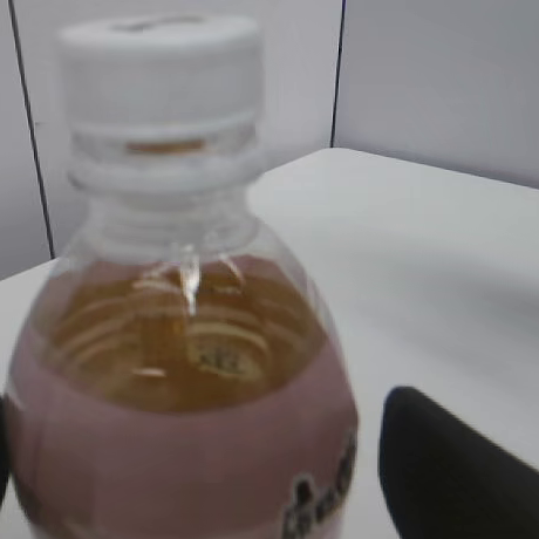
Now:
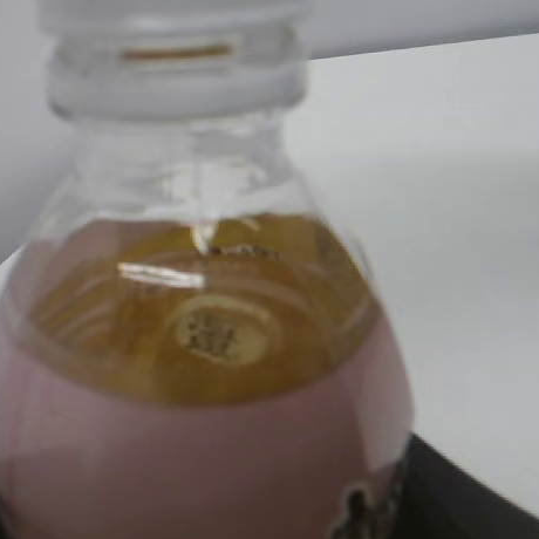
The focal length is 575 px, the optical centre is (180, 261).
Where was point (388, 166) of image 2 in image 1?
[478, 284]
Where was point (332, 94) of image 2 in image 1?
[439, 201]
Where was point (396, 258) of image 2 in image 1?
[465, 368]
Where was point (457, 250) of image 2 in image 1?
[527, 381]
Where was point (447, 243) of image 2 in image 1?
[518, 371]
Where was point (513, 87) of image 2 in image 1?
out of view
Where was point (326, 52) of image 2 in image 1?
[442, 163]
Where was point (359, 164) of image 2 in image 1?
[449, 272]
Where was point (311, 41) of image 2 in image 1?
[431, 148]
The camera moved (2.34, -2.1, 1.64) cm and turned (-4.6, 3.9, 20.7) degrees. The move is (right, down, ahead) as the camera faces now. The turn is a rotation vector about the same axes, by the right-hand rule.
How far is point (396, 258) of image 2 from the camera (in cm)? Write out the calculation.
In image 1: (465, 368)
Lens distortion: small
With the camera's turn undone = (465, 368) rotated by (4.6, -3.9, -20.7) degrees = (428, 223)
Shift in y = 223 - 258 = -35 px
Pixels from centre = 223 - 261 = -38 px
Depth = (focal length · move down - pixels from centre · move ahead) / shift = (575 · (-2.1) - (-38) · 1.64) / (-35) = (-1207.5 - (-62.32)) / (-35) = -1145.18 / (-35) = 32.7 cm
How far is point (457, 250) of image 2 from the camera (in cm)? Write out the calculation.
In image 1: (527, 381)
Lens distortion: small
With the camera's turn undone = (527, 381) rotated by (4.6, -3.9, -20.7) degrees = (486, 214)
Shift in y = 214 - 250 = -36 px
Pixels from centre = 214 - 261 = -47 px
Depth = (focal length · move down - pixels from centre · move ahead) / shift = (575 · (-2.1) - (-47) · 1.64) / (-36) = (-1207.5 - (-77.08)) / (-36) = -1130.42 / (-36) = 31.4 cm
